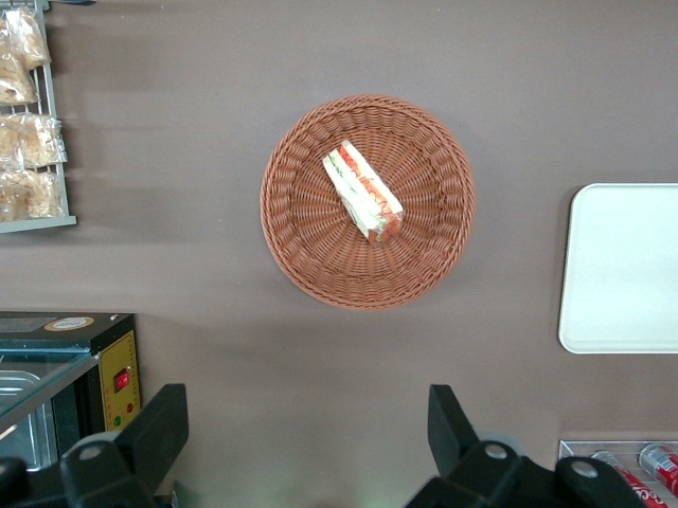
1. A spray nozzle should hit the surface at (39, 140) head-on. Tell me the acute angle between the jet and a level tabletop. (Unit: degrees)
Approximately 80 degrees
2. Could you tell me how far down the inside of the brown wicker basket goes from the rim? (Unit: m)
Approximately 0.046 meters
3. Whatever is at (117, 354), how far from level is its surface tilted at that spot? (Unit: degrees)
Approximately 88 degrees
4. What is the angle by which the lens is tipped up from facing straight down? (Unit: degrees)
Approximately 9 degrees
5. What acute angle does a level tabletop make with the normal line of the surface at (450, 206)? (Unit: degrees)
Approximately 29 degrees
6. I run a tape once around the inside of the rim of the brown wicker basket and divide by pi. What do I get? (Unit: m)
Approximately 0.274 meters
